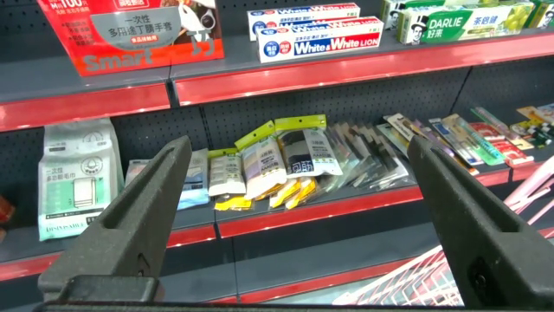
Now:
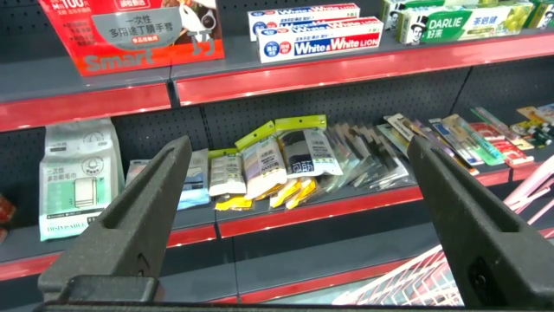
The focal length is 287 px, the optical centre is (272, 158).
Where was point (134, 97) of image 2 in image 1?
[133, 97]
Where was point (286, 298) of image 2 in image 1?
[285, 298]
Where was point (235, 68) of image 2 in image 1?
[235, 67]
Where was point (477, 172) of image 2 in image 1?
[477, 172]
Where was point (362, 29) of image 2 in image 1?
[362, 29]
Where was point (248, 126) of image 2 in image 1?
[248, 125]
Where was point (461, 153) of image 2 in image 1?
[461, 153]
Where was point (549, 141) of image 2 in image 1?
[548, 141]
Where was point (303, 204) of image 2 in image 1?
[302, 204]
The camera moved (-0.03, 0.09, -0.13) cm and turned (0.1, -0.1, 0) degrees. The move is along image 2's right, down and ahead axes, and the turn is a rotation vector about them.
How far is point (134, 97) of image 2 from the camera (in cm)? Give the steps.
Match in image 1: (133, 97)
Lens distortion: small
Without the rotation = (133, 97) rotated by (-0.1, 0.1, 0) degrees = (134, 98)
Parallax in y = 98 − 97 = 1 px, too small to triangulate
Depth ≈ 45.2 cm
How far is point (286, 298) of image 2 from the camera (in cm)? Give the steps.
Match in image 1: (285, 298)
Lens distortion: small
Without the rotation = (285, 298) rotated by (-0.1, 0.1, 0) degrees = (286, 299)
Parallax in y = 299 − 298 = 1 px, too small to triangulate
Depth ≈ 103.1 cm
